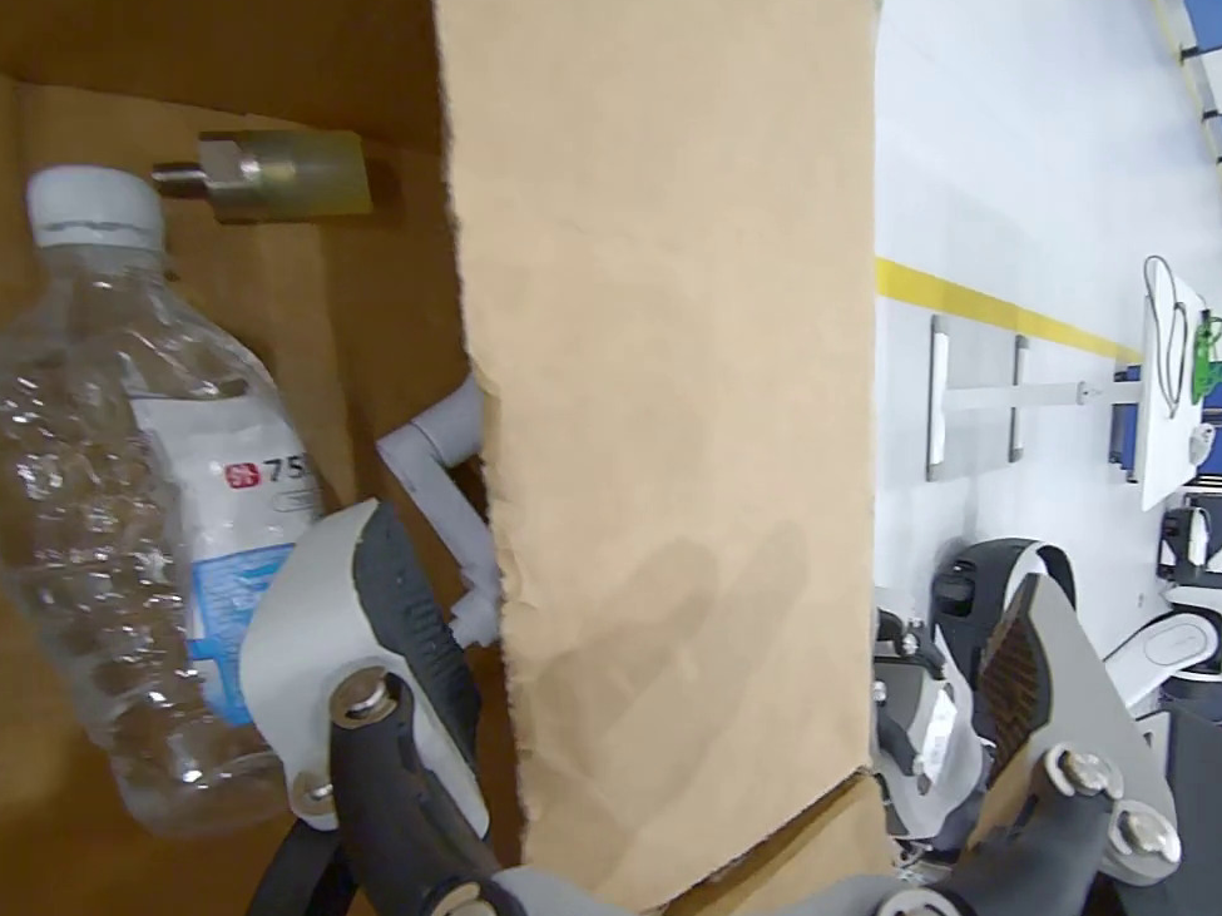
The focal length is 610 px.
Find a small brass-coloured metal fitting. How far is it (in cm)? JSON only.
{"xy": [277, 174], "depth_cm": 17.8}
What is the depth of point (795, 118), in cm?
14.0
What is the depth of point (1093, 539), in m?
3.354
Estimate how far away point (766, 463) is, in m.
0.147
